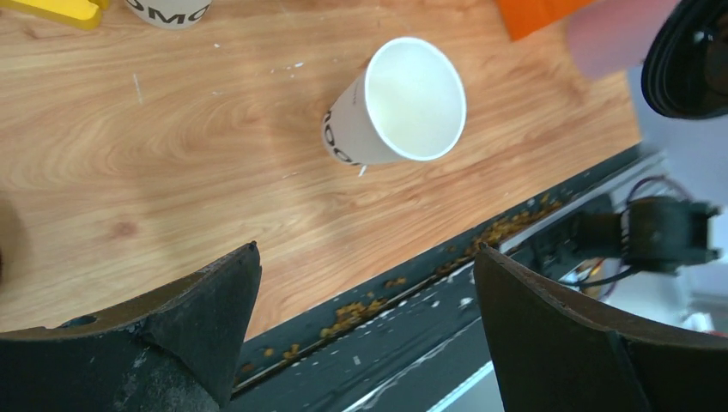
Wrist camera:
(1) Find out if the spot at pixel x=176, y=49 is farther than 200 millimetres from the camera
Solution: Yes.
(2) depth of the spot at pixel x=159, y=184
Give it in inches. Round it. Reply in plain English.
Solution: The distance between the lens and the spot at pixel x=159, y=184 is 11 inches.
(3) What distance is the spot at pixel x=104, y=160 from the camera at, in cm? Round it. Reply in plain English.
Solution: Measured from the camera, the spot at pixel x=104, y=160 is 26 centimetres away.
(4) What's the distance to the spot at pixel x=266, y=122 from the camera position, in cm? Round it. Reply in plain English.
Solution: From where the picture was taken, the spot at pixel x=266, y=122 is about 32 centimetres away.
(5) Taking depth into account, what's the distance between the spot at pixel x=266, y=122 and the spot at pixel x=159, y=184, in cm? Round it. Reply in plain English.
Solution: The direct distance between the spot at pixel x=266, y=122 and the spot at pixel x=159, y=184 works out to 10 centimetres.
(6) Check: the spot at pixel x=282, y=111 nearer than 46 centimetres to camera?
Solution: Yes.
